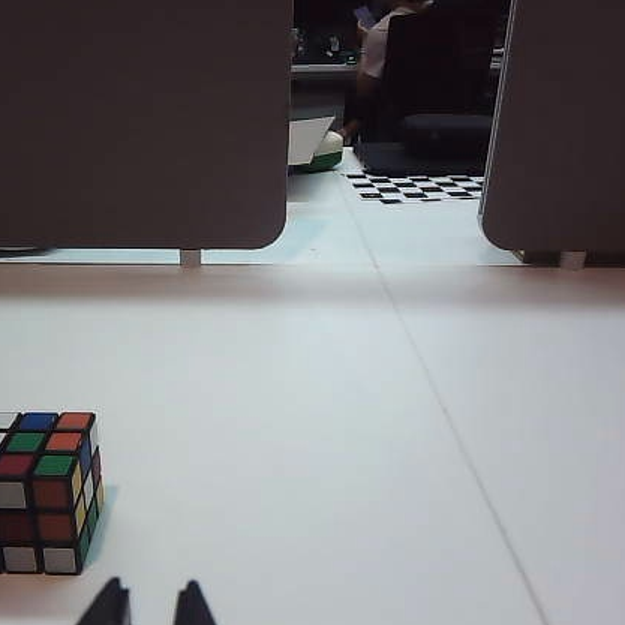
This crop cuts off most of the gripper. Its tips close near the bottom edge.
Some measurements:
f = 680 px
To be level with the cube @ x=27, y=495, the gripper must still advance 0.164 m.
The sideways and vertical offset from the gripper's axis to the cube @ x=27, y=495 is 0.082 m to the left and 0.139 m down.
